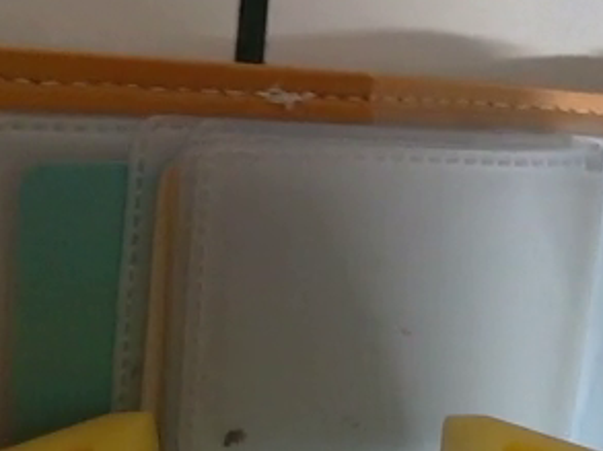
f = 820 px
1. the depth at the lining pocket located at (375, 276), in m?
About 0.101 m from the camera.
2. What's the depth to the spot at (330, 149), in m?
Its depth is about 0.094 m.
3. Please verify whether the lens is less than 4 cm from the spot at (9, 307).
no
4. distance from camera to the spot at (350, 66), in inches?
4.1 in.
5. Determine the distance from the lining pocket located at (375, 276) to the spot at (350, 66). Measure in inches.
1.1 in
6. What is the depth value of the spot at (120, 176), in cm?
The depth is 8.9 cm.
